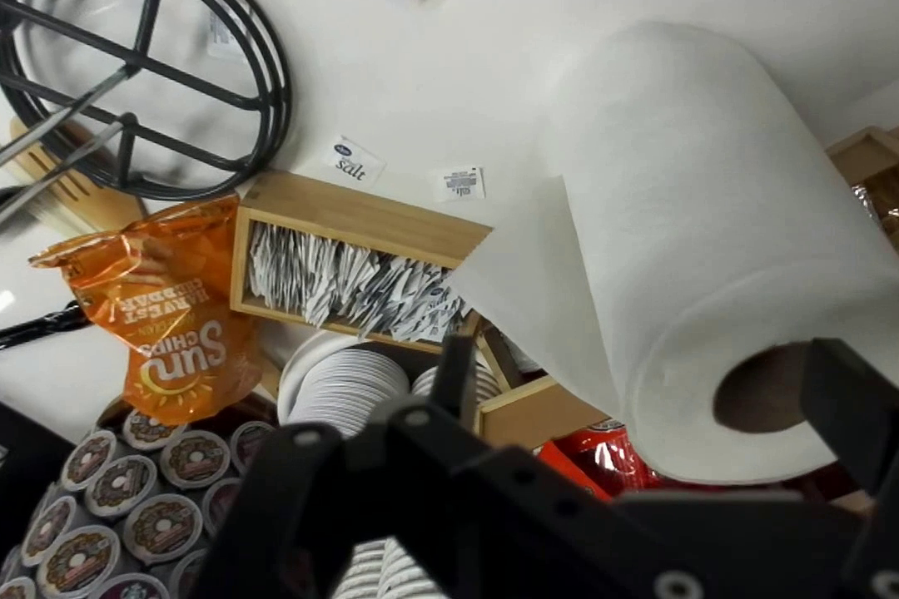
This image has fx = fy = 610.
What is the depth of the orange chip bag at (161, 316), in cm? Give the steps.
True size ≈ 14.7 cm
Edges: (132, 224), (194, 419)
Apparent size = √((194 − 132)² + (419 − 224)²) = 205 px
Depth = focal length × true size / apparent size = 610 × 14.7 / 205 = 43.7 cm
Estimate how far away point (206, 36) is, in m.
0.388
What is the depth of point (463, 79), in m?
0.415
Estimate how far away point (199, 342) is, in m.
0.444
